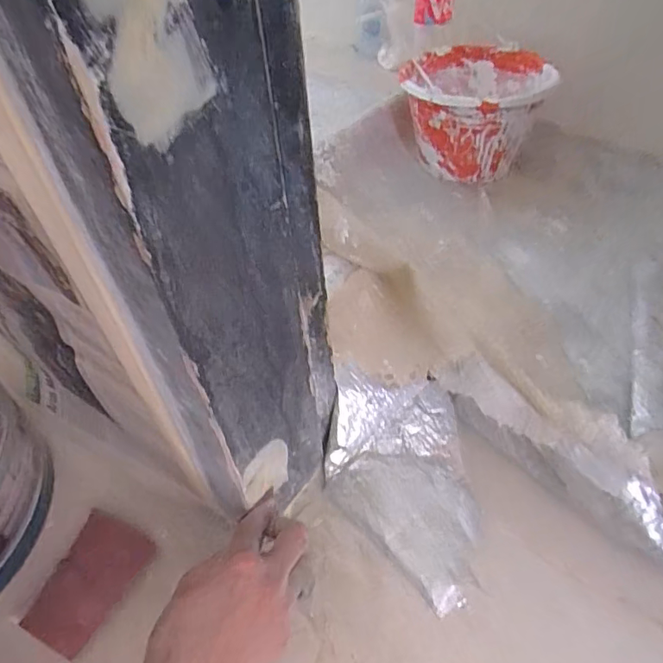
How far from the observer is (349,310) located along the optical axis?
50.3 cm

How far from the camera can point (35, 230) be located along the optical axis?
0.891 feet

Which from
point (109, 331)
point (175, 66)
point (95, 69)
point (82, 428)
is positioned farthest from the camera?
point (82, 428)

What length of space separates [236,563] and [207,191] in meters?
0.24

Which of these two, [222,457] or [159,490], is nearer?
[222,457]

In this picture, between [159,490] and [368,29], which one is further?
[368,29]

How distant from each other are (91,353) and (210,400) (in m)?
0.13

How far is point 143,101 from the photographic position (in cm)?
19.0

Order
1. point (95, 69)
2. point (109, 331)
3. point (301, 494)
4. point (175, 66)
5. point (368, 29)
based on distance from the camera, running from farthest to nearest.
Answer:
point (368, 29) > point (301, 494) > point (109, 331) > point (175, 66) > point (95, 69)

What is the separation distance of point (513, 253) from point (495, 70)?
0.38 m

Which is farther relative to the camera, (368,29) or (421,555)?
(368,29)

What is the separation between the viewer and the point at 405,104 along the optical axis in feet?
3.00

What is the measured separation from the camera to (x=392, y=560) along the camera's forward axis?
1.419ft

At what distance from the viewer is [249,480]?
38.4 cm

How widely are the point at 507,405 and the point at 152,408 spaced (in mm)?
273

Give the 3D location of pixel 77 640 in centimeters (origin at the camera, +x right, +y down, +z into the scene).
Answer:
(-19.6, 23.8, 38.8)

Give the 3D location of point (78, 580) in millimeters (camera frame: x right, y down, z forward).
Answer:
(-208, 205, 413)

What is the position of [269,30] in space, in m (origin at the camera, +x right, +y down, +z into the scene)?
(-0.029, -0.142, 0.236)

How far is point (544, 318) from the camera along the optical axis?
0.62 m

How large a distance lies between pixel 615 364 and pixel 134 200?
54.5 centimetres

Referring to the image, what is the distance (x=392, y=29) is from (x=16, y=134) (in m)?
1.22

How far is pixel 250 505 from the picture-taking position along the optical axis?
40.3 centimetres

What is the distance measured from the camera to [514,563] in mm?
427
